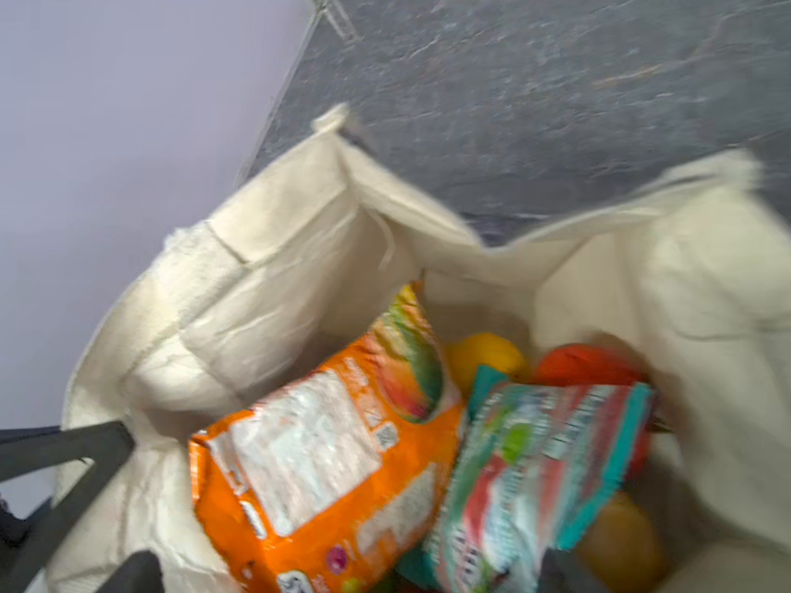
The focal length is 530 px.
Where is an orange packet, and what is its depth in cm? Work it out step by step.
Location: (322, 471)
Edge pixels: (224, 559), (459, 394)
Size in pixels = √((459 - 224)² + (559 - 394)²) = 287 px
Real size ≈ 14.4 cm
Depth = focal length × real size / size in pixels = 530 × 14.4 / 287 = 26.6 cm
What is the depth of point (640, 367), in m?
0.257
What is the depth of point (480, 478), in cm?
25.3
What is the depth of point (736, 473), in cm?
20.4
